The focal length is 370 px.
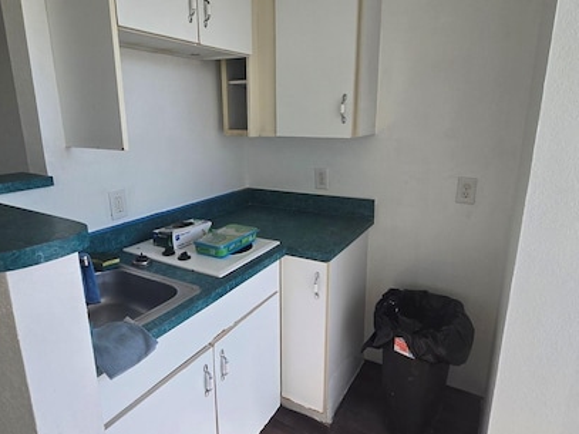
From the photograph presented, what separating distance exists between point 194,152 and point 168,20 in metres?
0.73

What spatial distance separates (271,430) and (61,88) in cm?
167

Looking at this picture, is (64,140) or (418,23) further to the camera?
(418,23)

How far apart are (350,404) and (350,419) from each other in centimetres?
9

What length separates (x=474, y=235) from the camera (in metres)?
1.77

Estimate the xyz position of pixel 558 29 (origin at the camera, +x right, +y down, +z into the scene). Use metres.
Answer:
(0.68, -0.48, 0.96)

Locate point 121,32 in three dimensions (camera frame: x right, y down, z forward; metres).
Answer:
(-0.56, -0.61, 1.17)

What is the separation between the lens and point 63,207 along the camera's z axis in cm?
133

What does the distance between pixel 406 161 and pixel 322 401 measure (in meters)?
1.20

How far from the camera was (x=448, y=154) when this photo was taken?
5.70ft

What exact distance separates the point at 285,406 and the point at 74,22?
185 centimetres

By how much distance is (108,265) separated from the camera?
1328 millimetres

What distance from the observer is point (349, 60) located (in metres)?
1.56

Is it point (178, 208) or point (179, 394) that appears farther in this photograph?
point (178, 208)

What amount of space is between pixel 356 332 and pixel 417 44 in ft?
4.79

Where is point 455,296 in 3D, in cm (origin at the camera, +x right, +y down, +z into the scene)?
(81, 39, 187)

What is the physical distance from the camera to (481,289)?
1.81 meters

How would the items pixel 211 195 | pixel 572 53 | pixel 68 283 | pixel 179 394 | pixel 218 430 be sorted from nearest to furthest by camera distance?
pixel 68 283 → pixel 572 53 → pixel 179 394 → pixel 218 430 → pixel 211 195

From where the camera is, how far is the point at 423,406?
1624 mm

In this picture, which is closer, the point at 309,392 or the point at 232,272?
the point at 232,272

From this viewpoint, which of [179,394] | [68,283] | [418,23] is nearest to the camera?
[68,283]

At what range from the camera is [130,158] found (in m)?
1.56

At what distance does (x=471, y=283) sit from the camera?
1823 millimetres
